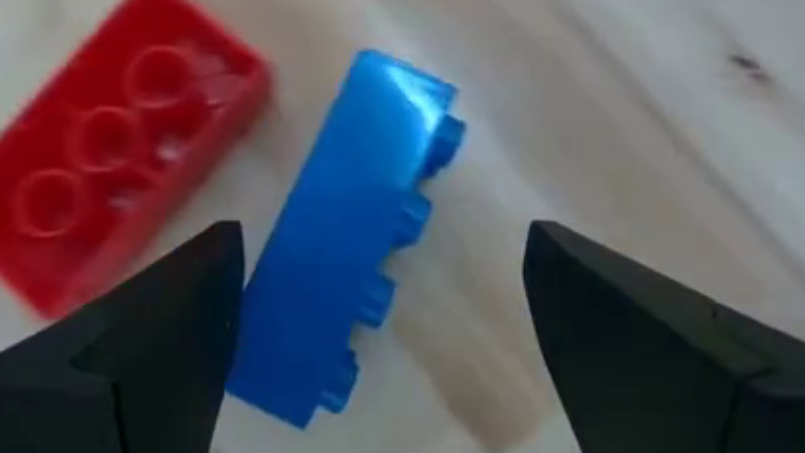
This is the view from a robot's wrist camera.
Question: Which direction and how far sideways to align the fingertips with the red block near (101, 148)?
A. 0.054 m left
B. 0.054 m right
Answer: A

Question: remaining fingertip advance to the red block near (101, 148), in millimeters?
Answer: 17 mm

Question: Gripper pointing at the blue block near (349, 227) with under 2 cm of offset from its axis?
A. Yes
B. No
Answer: A

